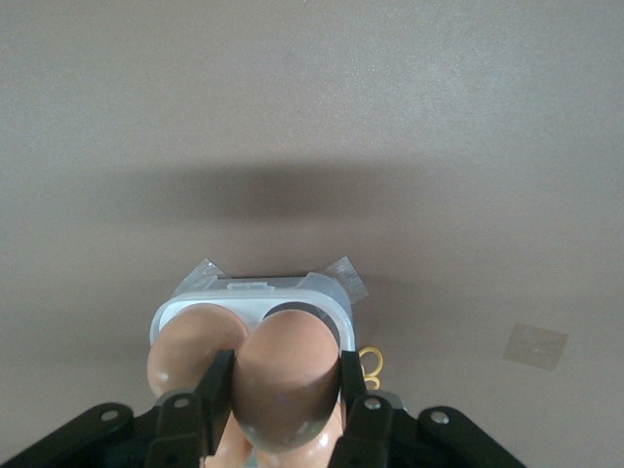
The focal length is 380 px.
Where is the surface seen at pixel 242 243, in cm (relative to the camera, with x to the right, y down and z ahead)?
(-4.0, 0.4, 20.8)

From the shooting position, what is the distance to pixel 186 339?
0.539 feet

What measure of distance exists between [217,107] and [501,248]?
16.3 cm

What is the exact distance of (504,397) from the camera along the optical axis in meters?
0.21

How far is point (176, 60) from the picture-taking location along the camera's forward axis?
0.19 m

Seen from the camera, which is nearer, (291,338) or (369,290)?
(291,338)

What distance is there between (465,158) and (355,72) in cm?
6.8

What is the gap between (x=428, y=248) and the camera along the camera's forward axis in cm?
19.8

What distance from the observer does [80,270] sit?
223mm

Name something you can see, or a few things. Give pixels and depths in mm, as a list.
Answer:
- box (253, 298): 178 mm
- egg (288, 375): 133 mm

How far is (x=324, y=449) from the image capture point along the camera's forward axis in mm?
168

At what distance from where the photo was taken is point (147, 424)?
0.368 ft

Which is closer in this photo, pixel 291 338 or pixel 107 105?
pixel 291 338

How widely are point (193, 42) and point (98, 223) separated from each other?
113 mm

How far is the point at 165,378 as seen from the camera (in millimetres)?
159

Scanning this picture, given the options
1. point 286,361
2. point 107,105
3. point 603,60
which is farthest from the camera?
point 107,105

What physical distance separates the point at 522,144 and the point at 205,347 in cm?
17.5

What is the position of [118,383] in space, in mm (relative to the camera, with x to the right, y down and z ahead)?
(-126, 95, 241)
